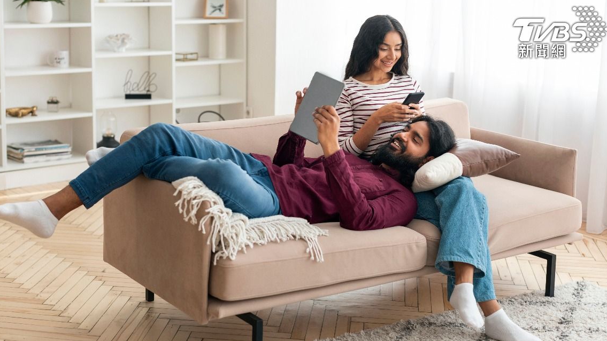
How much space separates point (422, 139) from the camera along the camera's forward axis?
3029mm

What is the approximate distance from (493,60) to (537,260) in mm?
1472

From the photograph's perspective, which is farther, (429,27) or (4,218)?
(429,27)

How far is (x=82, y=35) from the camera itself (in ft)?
16.2

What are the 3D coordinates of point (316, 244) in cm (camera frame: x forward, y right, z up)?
(256, 4, -24)

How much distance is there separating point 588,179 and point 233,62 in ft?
8.30

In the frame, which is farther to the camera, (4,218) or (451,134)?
(451,134)

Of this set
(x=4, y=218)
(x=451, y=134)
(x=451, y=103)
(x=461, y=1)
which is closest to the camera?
(x=4, y=218)

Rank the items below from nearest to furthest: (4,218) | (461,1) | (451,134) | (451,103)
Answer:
(4,218) → (451,134) → (451,103) → (461,1)

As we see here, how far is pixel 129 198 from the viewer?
2.78 metres

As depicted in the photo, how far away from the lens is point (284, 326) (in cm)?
297

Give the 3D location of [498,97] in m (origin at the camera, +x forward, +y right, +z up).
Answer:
(4.78, 1.19, 0.44)

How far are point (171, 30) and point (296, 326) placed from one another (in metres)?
2.82

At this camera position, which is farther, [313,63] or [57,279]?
[313,63]

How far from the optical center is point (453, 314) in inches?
120

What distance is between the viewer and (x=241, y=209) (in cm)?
257

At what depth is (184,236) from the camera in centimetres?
248

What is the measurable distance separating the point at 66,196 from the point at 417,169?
4.26 ft

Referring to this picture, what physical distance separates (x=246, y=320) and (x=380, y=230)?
1.89ft

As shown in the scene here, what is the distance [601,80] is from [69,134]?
131 inches

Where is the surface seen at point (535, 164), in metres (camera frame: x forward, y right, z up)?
(3.46, 1.02, 0.03)

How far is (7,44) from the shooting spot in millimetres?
4830

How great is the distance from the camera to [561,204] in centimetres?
322
